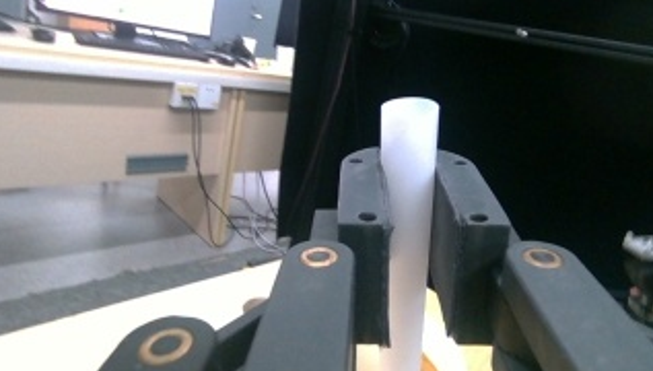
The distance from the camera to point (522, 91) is 1.189 metres.
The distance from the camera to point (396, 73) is 1.515 metres.
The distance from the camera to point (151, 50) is 1.630 metres.
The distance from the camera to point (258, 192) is 2.114 metres.
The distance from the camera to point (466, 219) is 0.079 metres.
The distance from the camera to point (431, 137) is 0.099 metres.
